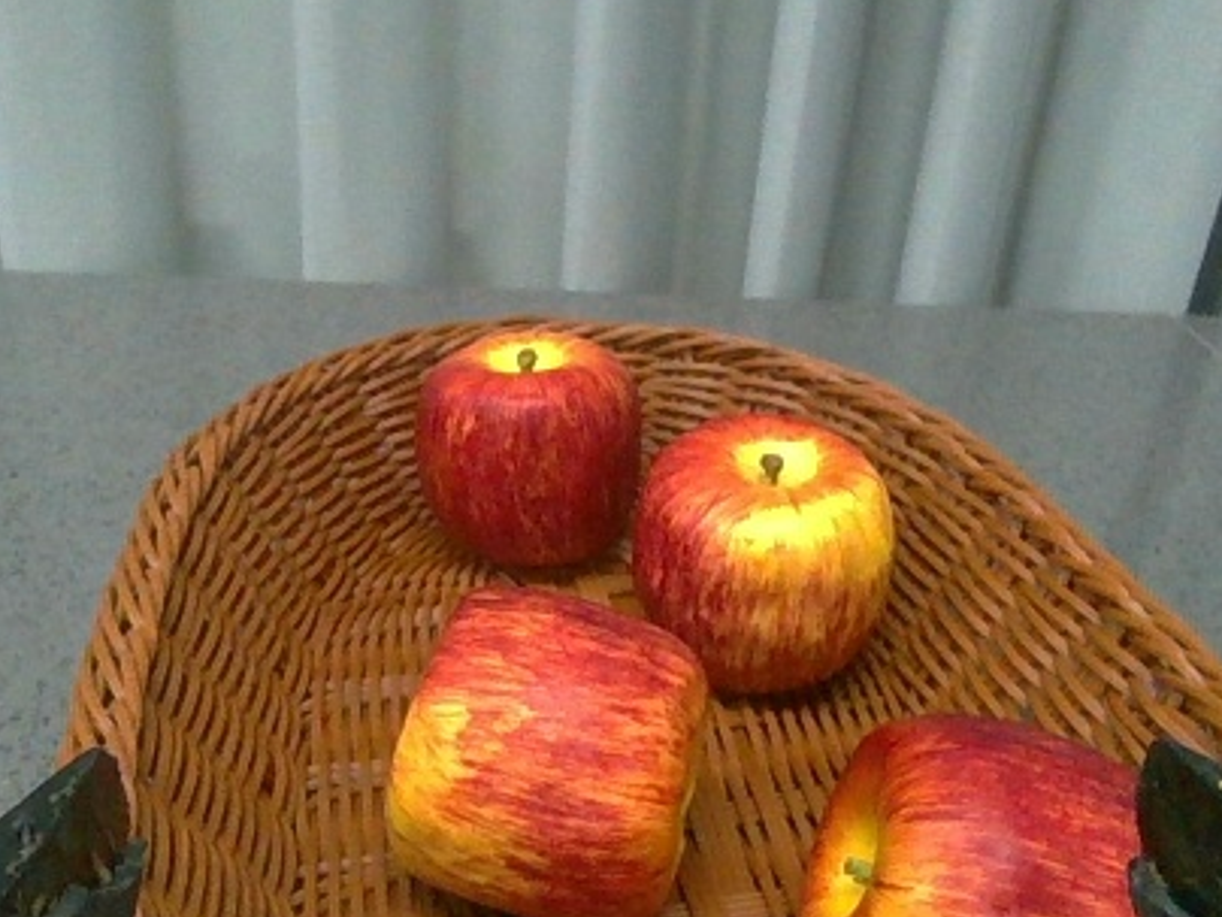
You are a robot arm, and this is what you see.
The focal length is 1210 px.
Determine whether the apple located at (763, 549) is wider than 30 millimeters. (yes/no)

yes

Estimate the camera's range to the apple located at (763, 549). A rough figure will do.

It's roughly 0.30 meters from the lens.

